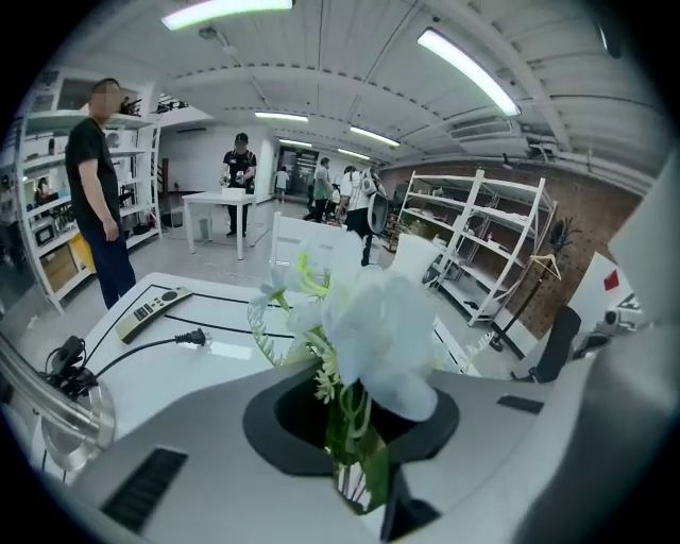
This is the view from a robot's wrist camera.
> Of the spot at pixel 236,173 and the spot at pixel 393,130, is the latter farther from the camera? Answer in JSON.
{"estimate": true}
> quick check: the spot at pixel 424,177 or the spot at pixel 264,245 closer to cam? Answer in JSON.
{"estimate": "spot at pixel 264,245"}
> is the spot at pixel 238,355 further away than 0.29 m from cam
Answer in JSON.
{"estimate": false}
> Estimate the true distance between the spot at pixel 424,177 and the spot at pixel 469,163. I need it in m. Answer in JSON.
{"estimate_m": 1.00}
